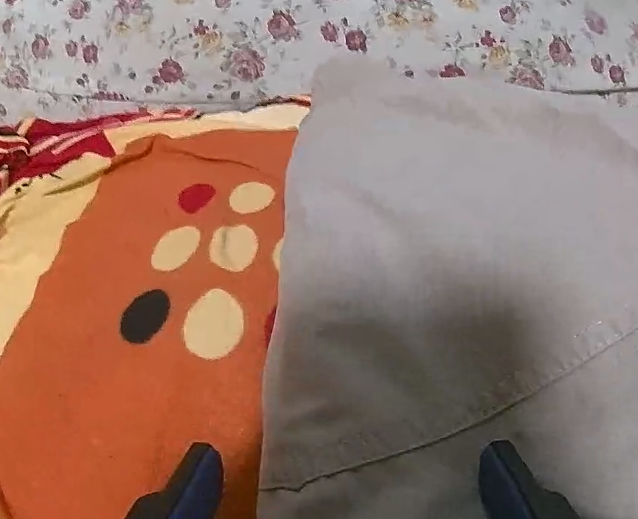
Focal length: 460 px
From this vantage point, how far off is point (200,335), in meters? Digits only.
0.199
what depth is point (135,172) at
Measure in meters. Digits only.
0.326
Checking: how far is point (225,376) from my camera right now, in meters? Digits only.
0.184
